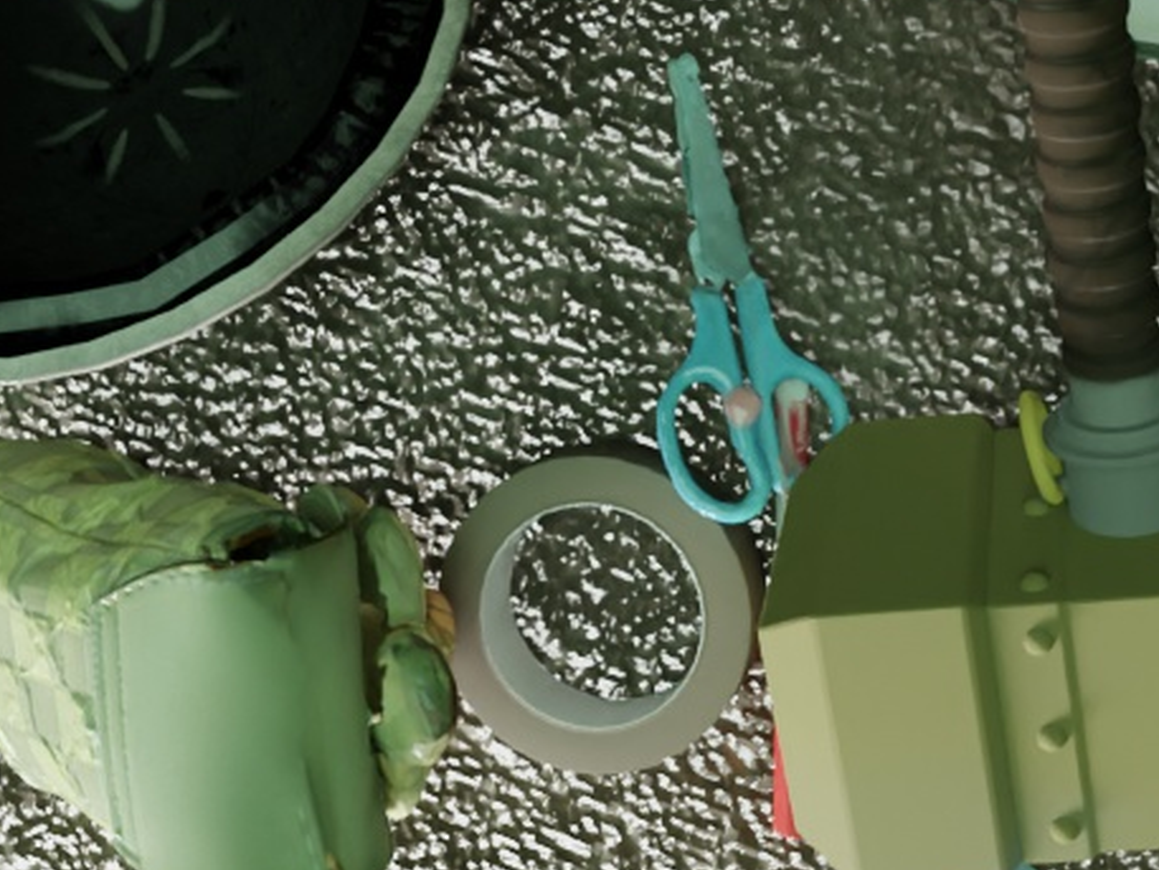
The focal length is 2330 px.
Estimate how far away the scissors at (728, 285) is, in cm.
66.6
